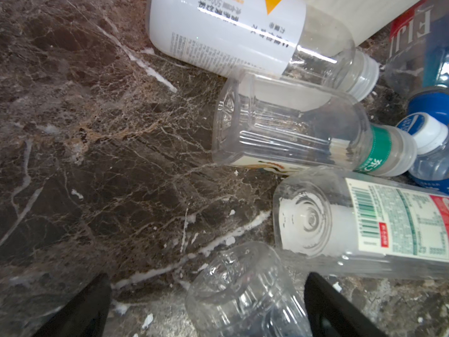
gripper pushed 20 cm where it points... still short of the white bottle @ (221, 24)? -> No
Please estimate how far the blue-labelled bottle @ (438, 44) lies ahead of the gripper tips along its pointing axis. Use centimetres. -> ~15.6 cm
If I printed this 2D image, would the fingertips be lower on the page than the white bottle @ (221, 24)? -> Yes
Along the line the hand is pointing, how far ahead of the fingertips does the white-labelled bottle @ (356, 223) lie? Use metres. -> ~0.026 m
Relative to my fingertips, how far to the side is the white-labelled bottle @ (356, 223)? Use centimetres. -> 8.2 cm right
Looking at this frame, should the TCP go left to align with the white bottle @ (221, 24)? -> No
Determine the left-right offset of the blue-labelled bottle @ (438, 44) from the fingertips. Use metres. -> 0.217 m right
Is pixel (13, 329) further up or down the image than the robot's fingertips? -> Down
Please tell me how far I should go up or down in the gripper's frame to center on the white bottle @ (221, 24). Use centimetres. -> 10.0 cm up
